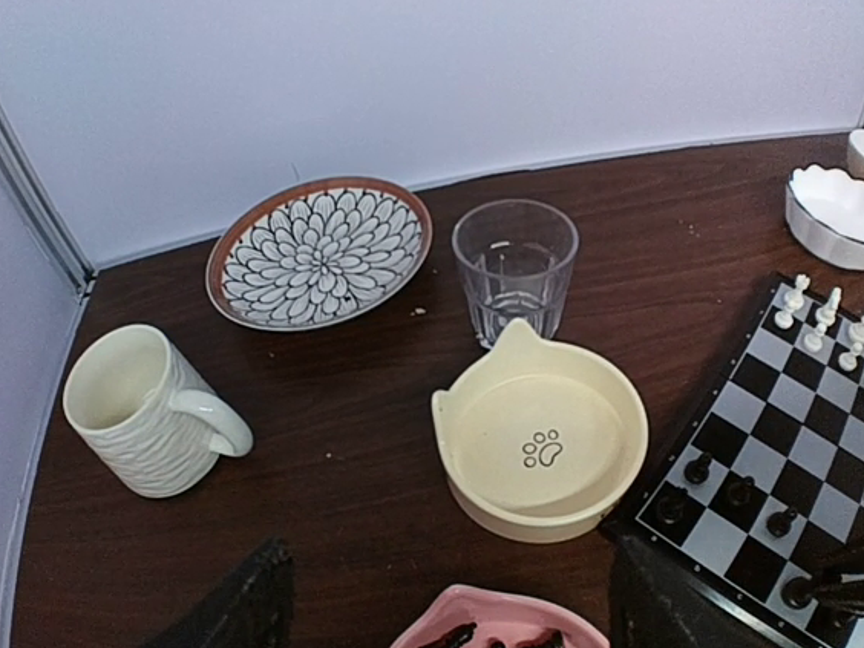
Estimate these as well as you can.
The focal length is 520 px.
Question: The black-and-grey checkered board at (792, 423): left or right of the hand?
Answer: right

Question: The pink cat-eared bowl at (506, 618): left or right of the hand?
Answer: right

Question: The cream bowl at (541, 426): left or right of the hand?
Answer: right

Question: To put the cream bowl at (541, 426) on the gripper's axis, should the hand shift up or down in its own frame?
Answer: down

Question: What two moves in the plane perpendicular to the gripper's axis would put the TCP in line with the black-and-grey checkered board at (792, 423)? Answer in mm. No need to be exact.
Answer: right by 233 millimetres / down by 111 millimetres

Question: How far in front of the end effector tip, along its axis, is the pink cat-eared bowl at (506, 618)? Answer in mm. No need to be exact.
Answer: 84 millimetres

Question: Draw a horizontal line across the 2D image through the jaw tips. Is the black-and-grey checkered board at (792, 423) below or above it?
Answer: above

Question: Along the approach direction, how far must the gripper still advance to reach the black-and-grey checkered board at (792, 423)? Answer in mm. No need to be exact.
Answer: 171 millimetres

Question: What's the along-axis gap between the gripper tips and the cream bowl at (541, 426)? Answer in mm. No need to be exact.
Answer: 201 millimetres

